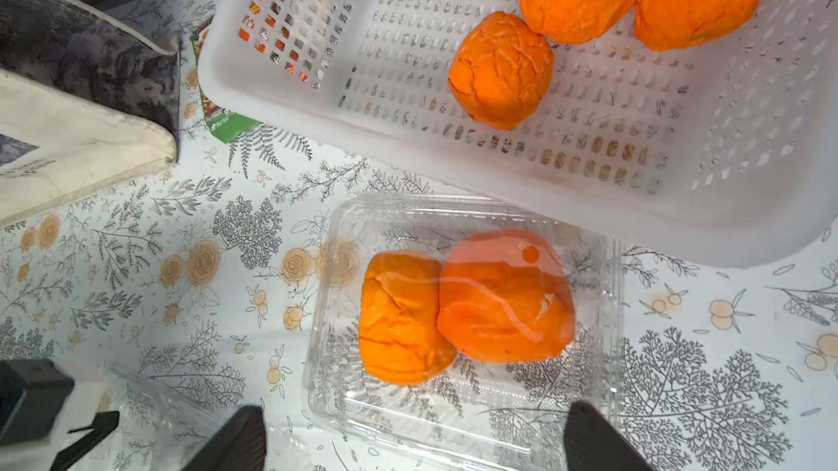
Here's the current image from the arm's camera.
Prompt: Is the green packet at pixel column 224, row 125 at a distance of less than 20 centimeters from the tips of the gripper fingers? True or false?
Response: False

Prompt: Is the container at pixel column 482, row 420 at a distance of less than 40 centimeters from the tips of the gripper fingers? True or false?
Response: True

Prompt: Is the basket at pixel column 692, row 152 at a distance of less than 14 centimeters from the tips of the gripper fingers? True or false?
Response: False

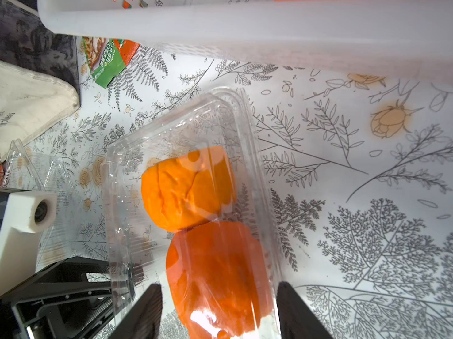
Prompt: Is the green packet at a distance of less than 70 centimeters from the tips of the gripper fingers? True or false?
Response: True

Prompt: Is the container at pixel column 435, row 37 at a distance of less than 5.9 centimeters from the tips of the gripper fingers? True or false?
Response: False

